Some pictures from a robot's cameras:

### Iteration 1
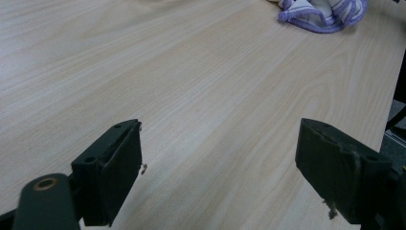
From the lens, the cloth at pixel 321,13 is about 9.6 in away.
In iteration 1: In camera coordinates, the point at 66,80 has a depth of 5.7 in.
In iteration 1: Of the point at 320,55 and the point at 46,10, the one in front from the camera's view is the point at 46,10.

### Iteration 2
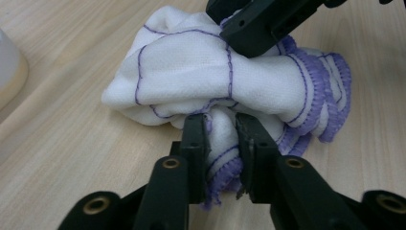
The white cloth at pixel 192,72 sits 3.7 in from the camera.

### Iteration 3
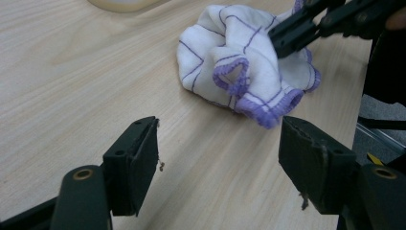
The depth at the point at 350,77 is 10.5 in.
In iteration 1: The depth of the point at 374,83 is 8.8 in.
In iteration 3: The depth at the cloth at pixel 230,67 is 5.7 in.
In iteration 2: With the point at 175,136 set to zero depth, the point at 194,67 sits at -0.9 in.
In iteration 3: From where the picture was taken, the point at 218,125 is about 6.7 in away.
